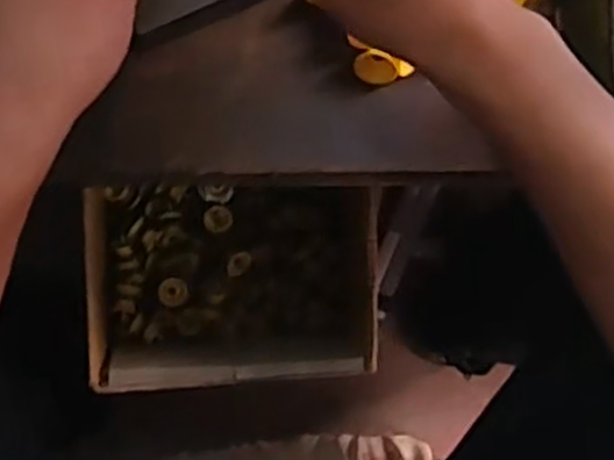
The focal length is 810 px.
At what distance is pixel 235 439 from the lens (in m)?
0.856

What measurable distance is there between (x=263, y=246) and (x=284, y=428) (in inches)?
9.16

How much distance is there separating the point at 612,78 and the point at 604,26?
1.11 inches

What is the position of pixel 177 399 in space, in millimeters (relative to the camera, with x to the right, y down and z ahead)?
(-133, 174, 835)

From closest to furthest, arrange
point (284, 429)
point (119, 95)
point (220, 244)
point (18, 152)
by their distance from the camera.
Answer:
point (18, 152) → point (119, 95) → point (220, 244) → point (284, 429)

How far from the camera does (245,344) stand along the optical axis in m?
0.735

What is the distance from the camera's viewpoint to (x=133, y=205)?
29.45 inches

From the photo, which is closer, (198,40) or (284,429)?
(198,40)

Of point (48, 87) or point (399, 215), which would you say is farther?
point (399, 215)

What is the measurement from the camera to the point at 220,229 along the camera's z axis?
0.727m

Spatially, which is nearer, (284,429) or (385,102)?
(385,102)

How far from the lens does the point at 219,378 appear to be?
2.165 ft

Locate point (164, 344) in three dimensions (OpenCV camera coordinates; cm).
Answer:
(-12.7, 10.2, 72.7)

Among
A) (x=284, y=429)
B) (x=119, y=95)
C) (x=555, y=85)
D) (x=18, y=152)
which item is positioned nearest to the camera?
(x=18, y=152)

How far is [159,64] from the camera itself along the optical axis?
1.428ft

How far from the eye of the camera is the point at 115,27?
317mm

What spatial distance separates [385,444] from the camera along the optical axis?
84.5cm

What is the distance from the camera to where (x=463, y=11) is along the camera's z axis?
334 mm

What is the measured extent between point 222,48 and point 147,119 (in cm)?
5.6

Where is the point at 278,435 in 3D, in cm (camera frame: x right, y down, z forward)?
(-3.0, 21.9, 86.8)

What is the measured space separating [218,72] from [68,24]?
0.491 ft

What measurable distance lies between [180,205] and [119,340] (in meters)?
0.137

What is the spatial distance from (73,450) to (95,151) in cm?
44.5
